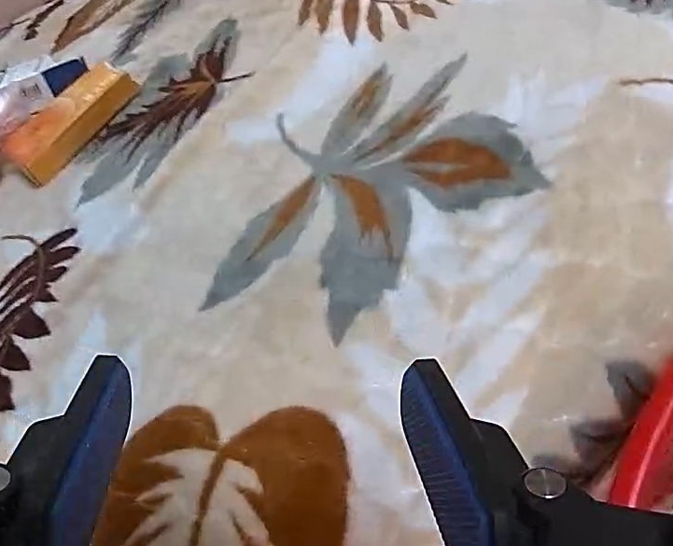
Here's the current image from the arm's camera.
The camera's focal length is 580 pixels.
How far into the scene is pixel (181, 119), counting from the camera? 13.7 in
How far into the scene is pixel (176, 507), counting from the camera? 7.8 in
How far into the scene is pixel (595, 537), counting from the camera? 2.7 in
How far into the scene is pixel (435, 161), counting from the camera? 10.3 in
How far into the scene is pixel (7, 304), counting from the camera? 11.0 in
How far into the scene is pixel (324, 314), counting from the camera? 9.1 in
